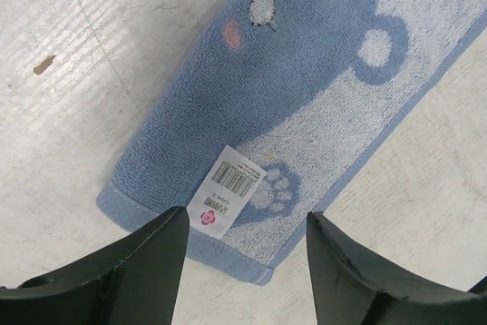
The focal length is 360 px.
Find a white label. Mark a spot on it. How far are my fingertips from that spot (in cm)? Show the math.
Where the fingertips would meet: pixel (245, 217), depth ≈ 14.9 cm
White label: pixel (234, 177), depth ≈ 21.1 cm
Ahead = object depth - fingertip depth = 21.1 - 14.9 = 6.2 cm
Right of the fingertips ≈ -0.9 cm
Down from the fingertips ≈ -1.7 cm
Total distance = √(ahead² + right² + down²) = √(6.2² + (-0.9)² + (-1.7)²) = 6.5 cm
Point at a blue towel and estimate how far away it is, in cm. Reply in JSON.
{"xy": [316, 58], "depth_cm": 19.6}
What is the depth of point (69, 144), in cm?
18.1
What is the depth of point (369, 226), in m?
0.25
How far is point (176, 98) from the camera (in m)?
0.18
